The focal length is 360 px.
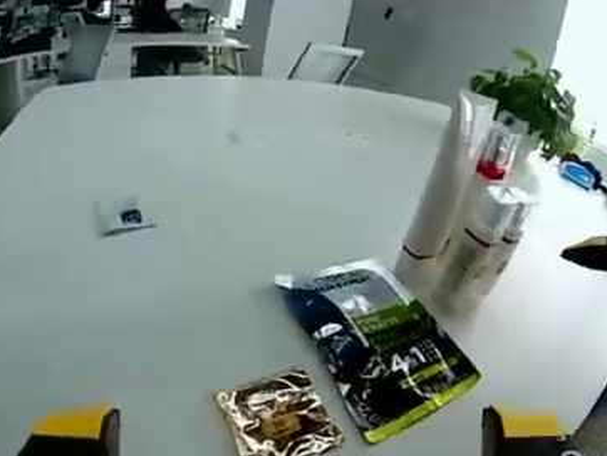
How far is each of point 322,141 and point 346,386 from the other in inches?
19.46

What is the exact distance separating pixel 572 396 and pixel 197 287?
1.198ft

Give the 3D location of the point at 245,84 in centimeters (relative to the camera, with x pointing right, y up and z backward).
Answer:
(-16.6, 42.0, -96.5)

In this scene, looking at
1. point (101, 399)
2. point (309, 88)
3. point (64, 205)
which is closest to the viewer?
point (101, 399)

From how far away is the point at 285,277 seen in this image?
0.305 metres

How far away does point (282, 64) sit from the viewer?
2.740 metres

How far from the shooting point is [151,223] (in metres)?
0.339

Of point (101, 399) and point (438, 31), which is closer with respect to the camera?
point (101, 399)

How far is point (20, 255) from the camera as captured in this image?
0.846 feet

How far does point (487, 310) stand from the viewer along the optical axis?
321 mm

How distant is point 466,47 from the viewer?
2.401 m

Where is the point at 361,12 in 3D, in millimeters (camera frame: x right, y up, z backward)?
(611, 2271, -3194)

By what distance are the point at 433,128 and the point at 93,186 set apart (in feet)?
3.002

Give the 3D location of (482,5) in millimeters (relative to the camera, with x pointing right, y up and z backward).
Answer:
(1434, 1817, -2175)

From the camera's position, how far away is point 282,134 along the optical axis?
0.625 metres

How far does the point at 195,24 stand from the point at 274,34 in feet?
4.147

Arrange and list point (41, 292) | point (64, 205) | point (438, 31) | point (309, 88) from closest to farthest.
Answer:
1. point (41, 292)
2. point (64, 205)
3. point (309, 88)
4. point (438, 31)

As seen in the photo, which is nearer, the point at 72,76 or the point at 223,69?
the point at 72,76

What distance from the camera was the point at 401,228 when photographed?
1.393 ft

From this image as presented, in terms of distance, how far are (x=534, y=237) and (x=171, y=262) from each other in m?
0.544

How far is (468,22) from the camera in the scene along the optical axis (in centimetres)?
232.4

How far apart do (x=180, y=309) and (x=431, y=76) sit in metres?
3.100

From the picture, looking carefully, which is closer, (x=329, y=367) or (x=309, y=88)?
(x=329, y=367)
